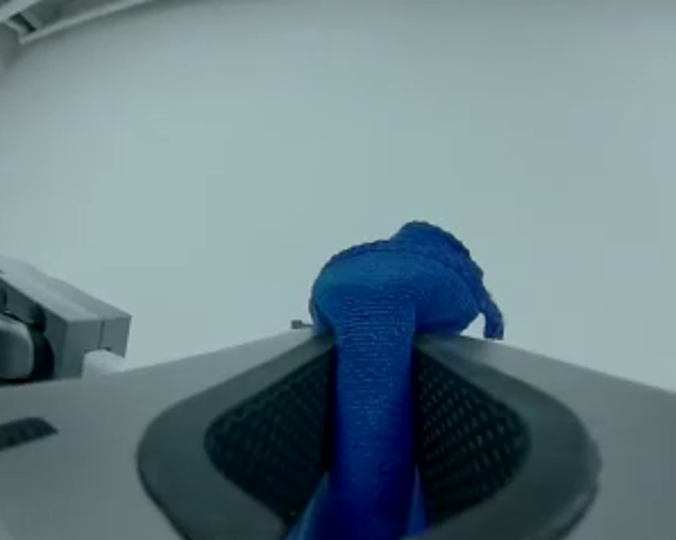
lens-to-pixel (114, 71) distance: 51.5 in
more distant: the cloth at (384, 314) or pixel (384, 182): pixel (384, 182)
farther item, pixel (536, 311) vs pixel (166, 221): pixel (166, 221)
